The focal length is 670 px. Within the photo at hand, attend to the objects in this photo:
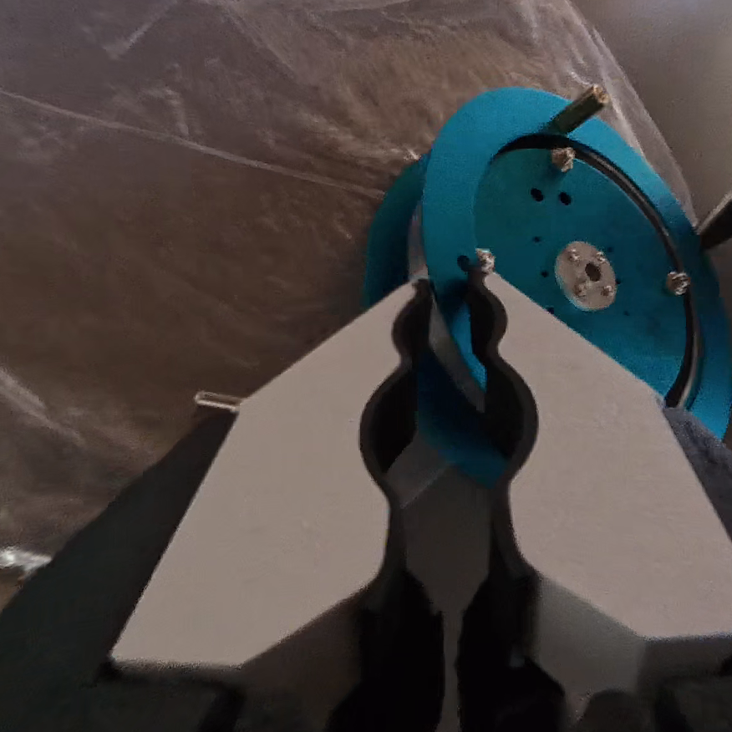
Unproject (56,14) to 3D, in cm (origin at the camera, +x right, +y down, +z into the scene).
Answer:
(-7.0, -8.3, 16.7)

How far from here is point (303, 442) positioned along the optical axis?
92 millimetres

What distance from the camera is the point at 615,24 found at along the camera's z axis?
0.268 m

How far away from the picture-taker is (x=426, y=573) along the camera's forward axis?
162 mm

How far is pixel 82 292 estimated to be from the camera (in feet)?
0.493

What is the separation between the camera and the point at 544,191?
17.9 cm

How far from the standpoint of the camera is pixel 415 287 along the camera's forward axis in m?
0.123

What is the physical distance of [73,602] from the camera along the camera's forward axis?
0.075 meters

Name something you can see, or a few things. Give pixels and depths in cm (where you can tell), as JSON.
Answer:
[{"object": "blue wheel", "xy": [577, 263], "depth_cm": 17.3}, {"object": "clear plastic sheet", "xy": [48, 150]}]

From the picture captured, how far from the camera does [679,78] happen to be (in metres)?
0.278

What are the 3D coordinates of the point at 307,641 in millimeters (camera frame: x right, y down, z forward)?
(-5, 27, 68)
